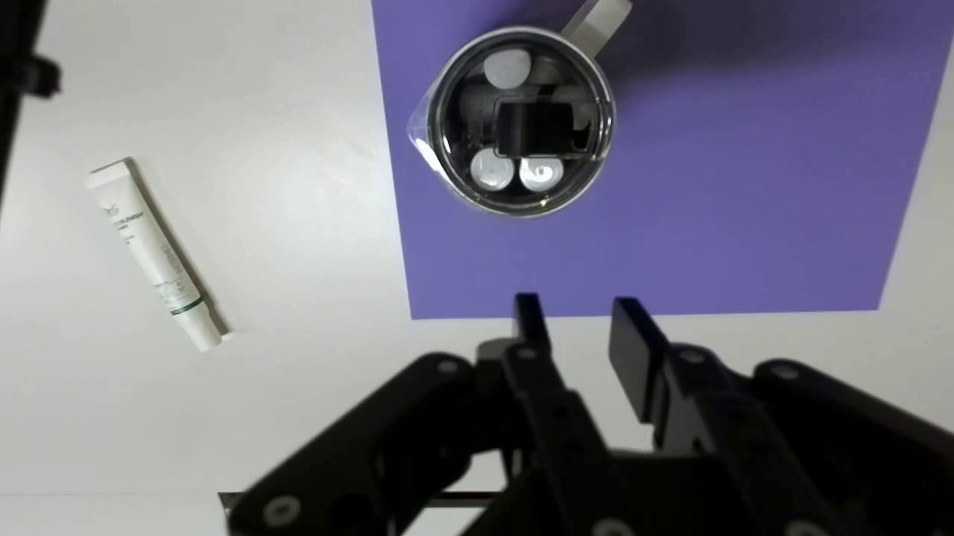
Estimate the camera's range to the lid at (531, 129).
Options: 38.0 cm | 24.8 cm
24.8 cm

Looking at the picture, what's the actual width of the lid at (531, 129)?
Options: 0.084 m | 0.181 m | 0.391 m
0.084 m

